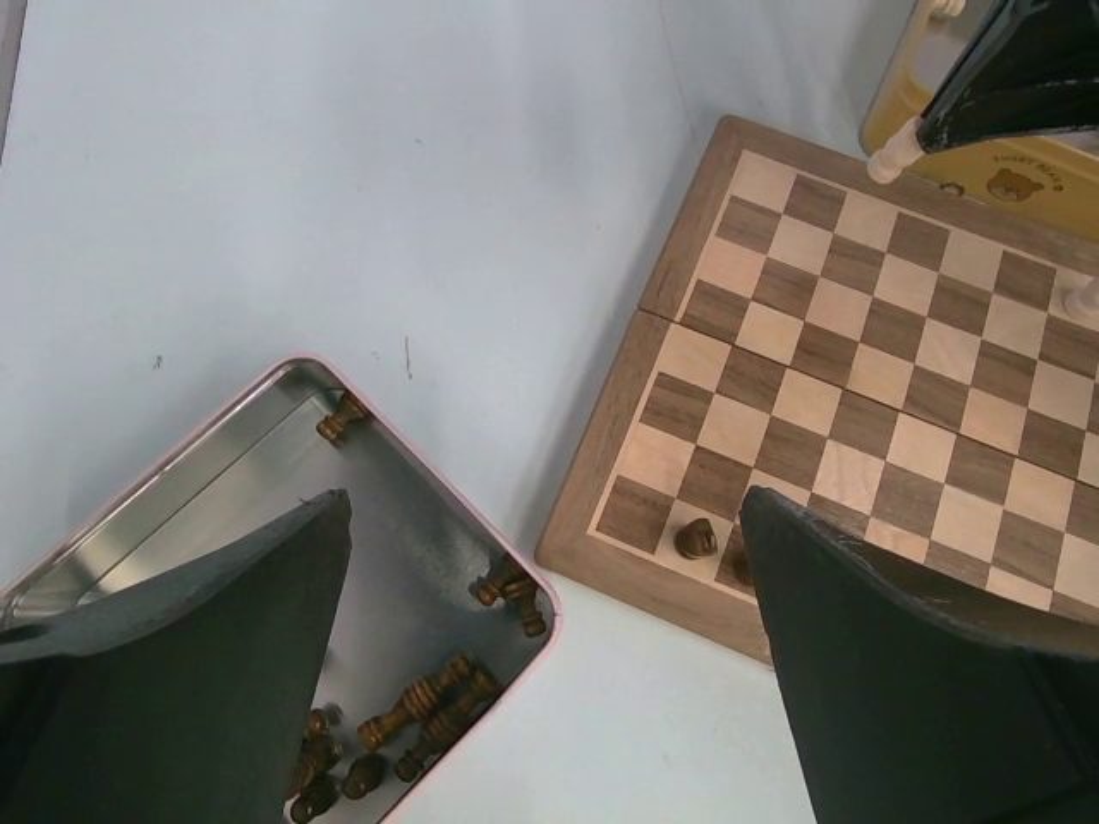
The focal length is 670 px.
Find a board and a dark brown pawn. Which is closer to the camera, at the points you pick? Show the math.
Board: at (856, 347), depth ≈ 35.1 cm
Dark brown pawn: at (421, 696), depth ≈ 30.1 cm
Depths: 30.1 < 35.1
Closer: dark brown pawn
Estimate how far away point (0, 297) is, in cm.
37.7
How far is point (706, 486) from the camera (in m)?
0.33
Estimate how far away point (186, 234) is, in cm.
39.1
